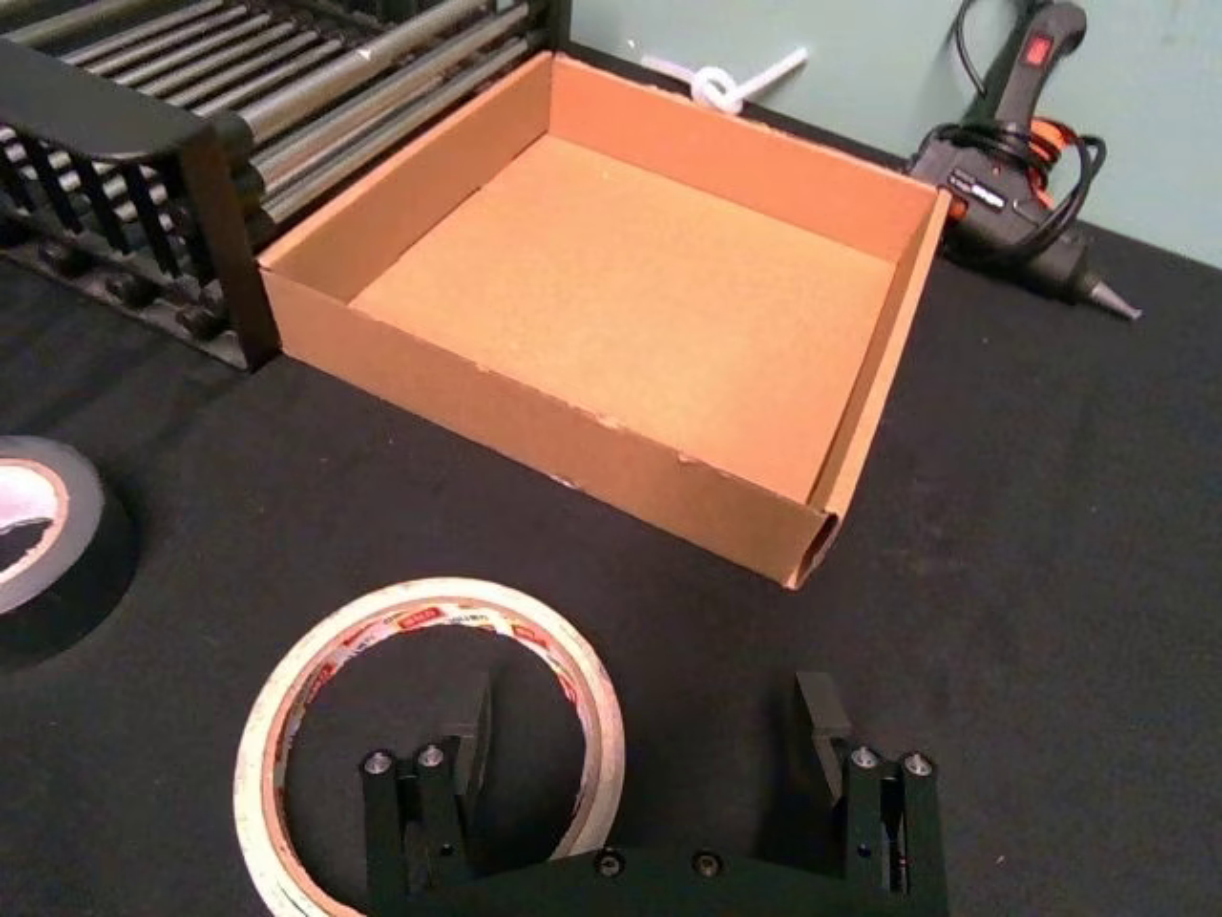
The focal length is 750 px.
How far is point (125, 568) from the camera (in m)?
0.202
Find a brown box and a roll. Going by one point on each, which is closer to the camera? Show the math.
Brown box: pixel (652, 295), depth ≈ 31.3 cm
Roll: pixel (65, 530), depth ≈ 18.2 cm
Compare the depths: 18.2 < 31.3
Closer: roll
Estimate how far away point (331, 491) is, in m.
0.234
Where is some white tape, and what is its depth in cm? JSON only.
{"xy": [388, 612], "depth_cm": 20.3}
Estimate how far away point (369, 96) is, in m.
0.264
